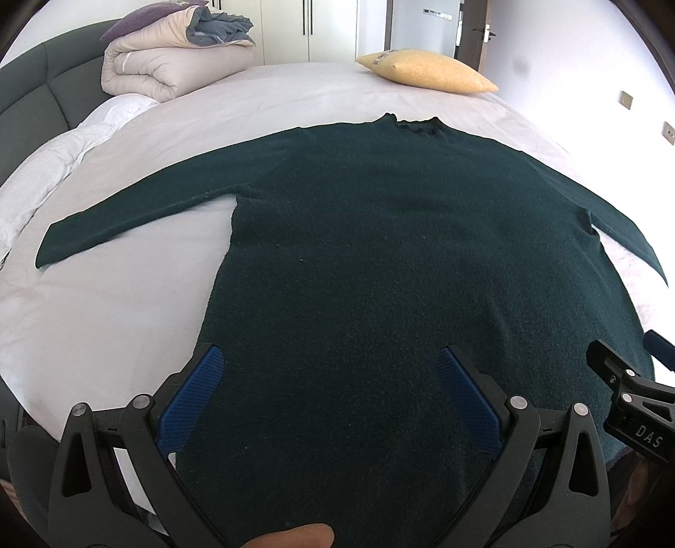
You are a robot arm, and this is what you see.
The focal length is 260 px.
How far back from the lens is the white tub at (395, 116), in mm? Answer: Not in view.
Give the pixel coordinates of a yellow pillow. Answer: (426, 73)
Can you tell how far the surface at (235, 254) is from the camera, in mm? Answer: 198
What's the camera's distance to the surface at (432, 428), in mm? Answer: 118
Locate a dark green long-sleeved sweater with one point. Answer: (379, 261)
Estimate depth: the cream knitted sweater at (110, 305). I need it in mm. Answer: No cream knitted sweater in view.
